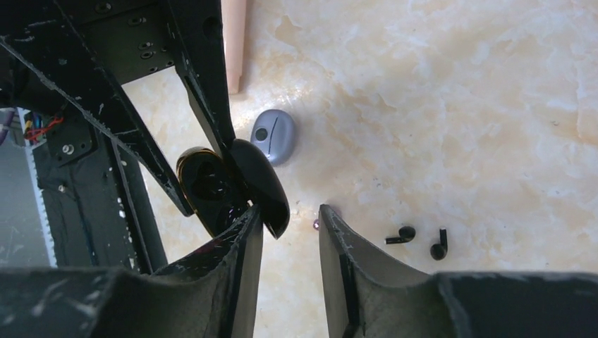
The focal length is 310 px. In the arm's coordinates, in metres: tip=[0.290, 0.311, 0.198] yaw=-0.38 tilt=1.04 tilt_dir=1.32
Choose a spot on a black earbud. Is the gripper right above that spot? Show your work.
Black earbud: at (438, 249)
Spot straight below the gripper: (291, 213)
Offset right in the picture ~ 0.105 m
Offset up in the picture ~ -0.032 m
Picture right, in the arm's axes = (cos(yaw), sin(yaw)) = (cos(-0.38), sin(-0.38)) = (0.929, -0.371)
Picture up, in the arm's axes = (-sin(yaw), cos(yaw)) = (0.371, 0.929)
Move = offset right * picture right + offset up * picture up = 0.105 * (0.929, -0.371) + (-0.032) * (0.371, 0.929) = (0.086, -0.069) m
Target = tip + move = (0.290, 0.311) + (0.086, -0.069) = (0.376, 0.242) m
Distance to move = sqrt(0.086**2 + (-0.069)**2) = 0.110 m
Lined up (within 0.02 m)? 0.110 >= 0.02, so no
